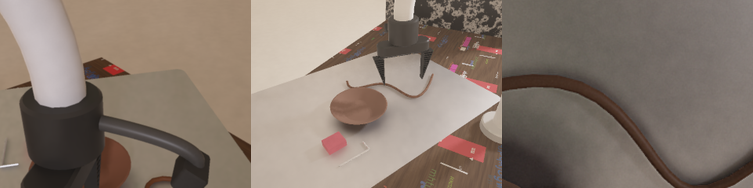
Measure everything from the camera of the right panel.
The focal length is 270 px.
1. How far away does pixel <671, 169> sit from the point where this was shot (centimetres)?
17.2cm
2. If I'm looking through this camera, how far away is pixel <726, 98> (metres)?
0.151m
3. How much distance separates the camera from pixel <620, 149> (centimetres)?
16.7cm
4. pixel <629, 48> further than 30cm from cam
no
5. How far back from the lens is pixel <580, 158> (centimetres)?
17.1cm
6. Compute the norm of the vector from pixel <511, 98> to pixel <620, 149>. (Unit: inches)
2.7in
